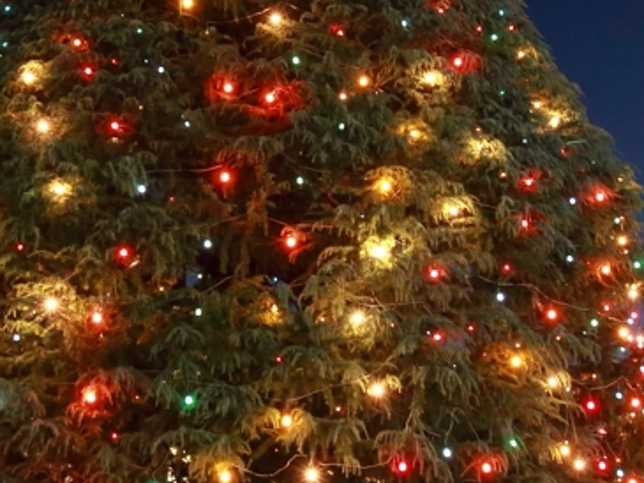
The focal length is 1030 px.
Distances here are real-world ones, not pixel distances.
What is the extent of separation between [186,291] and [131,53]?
2.64 m

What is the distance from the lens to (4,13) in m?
12.4

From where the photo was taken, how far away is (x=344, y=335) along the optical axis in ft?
31.2

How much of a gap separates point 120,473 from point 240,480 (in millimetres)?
1129

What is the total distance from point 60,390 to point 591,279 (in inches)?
245

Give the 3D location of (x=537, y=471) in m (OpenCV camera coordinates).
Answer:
(2.10, 2.25, 10.44)

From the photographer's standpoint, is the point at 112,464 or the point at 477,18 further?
the point at 477,18

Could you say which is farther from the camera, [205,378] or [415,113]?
[415,113]

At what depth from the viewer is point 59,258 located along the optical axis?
9768 mm

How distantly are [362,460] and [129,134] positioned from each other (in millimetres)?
4043

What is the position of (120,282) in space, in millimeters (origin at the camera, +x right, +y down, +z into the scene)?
(-1941, 388, 9888)

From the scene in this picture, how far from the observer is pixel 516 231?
10957 millimetres

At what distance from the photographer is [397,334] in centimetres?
954

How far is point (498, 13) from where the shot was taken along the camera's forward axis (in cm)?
1284

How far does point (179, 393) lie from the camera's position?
362 inches

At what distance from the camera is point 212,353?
9671 millimetres

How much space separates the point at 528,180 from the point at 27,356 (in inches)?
216

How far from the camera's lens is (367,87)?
10.8m

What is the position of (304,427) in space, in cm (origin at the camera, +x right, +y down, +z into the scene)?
(-17, 162, 919)

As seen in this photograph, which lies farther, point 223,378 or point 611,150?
point 611,150

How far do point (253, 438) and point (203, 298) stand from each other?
56.8 inches
